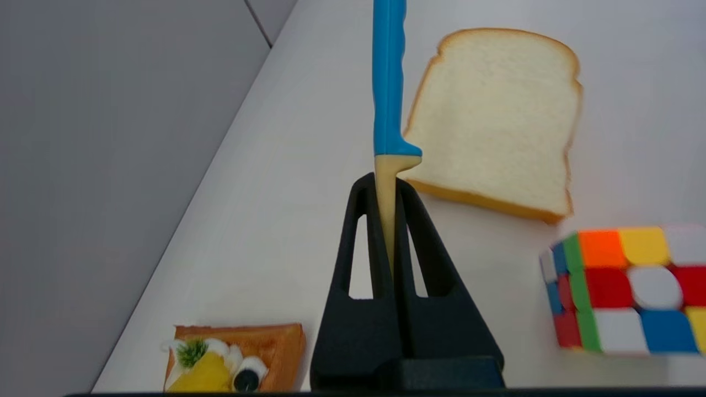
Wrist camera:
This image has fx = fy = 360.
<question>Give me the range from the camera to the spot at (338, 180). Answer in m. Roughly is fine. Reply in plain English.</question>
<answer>0.27 m.</answer>
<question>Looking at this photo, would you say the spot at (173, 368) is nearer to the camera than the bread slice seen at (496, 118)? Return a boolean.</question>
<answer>True</answer>
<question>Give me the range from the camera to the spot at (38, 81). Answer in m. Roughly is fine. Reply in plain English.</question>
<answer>I'd say 0.18 m.</answer>
